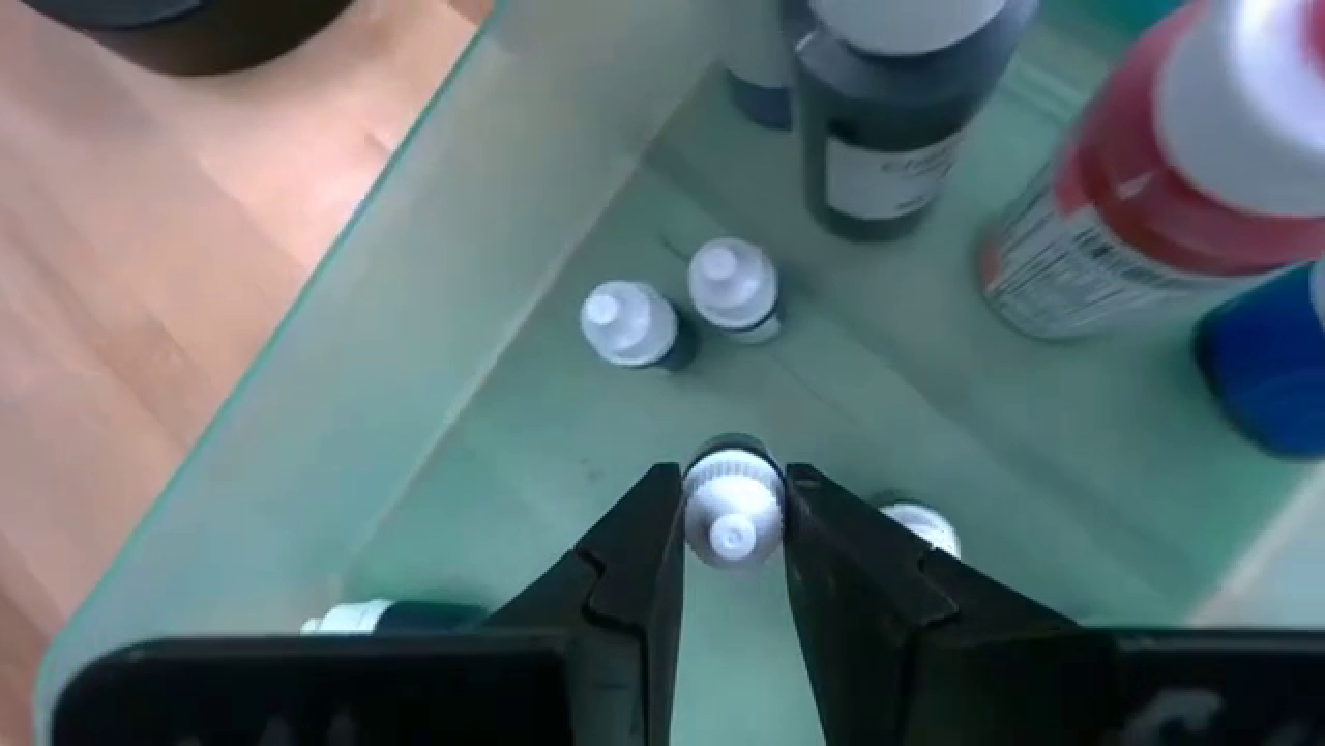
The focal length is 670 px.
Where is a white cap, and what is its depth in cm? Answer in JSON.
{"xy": [628, 313], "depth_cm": 13.2}
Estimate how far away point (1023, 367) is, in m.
0.155
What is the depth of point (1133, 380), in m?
0.149
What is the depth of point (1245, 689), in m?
0.035
